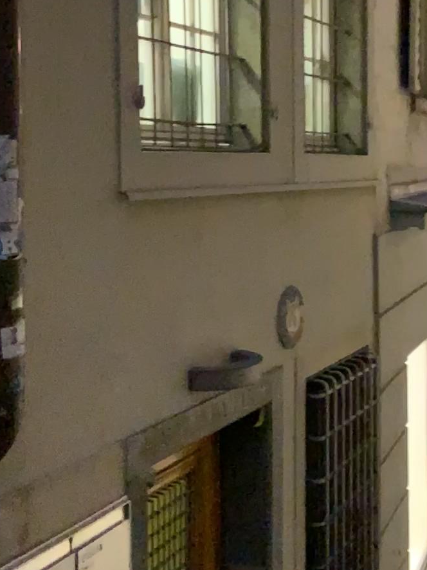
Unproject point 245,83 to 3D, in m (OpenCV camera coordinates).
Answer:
(0.14, -0.86, 4.33)

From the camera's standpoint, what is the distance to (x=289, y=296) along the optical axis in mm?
4611

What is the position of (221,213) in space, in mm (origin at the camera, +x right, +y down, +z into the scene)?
(31, -279, 4004)

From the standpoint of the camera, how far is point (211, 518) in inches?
175

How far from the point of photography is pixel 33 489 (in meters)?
2.99

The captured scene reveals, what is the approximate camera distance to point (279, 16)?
4.50m

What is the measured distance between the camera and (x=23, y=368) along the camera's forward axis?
9.66 ft

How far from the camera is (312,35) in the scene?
4895mm

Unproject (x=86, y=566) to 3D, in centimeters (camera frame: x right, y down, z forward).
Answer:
(-38, 85, 323)

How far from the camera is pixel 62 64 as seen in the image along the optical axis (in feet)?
9.88

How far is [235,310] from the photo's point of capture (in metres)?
4.14

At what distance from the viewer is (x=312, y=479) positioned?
196 inches
